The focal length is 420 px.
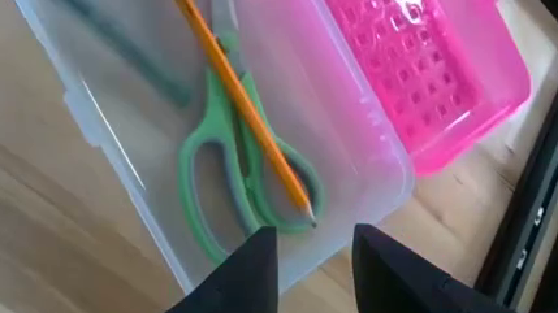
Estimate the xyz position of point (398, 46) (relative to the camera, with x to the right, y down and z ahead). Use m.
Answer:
(0.081, -0.075, 0.291)

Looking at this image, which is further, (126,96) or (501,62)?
(501,62)

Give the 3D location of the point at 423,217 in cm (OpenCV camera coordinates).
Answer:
(9.5, 4.1, 28.0)

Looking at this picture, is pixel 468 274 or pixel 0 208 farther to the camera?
pixel 468 274

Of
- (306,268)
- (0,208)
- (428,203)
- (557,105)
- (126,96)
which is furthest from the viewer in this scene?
(557,105)

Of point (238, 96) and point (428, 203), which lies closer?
point (238, 96)

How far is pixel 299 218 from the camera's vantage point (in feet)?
0.729

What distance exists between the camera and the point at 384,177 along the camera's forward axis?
10.40 inches

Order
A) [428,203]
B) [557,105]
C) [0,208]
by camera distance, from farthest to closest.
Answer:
[557,105]
[428,203]
[0,208]

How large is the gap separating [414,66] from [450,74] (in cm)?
3.3

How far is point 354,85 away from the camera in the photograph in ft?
0.877

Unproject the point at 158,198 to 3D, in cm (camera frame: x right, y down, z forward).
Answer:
(-6.0, 2.1, 20.9)

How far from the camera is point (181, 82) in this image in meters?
0.223

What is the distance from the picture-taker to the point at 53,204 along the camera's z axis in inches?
7.49

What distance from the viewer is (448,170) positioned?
29.7cm

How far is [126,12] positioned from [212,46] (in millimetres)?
47

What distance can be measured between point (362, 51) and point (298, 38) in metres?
0.047

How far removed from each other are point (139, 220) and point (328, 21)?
165 mm

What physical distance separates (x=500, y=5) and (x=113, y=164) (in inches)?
12.80

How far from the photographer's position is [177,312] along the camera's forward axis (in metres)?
0.063

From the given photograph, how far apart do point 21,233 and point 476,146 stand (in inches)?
11.46

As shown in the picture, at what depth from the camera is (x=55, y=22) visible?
202 mm

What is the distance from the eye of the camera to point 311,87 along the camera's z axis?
0.255m
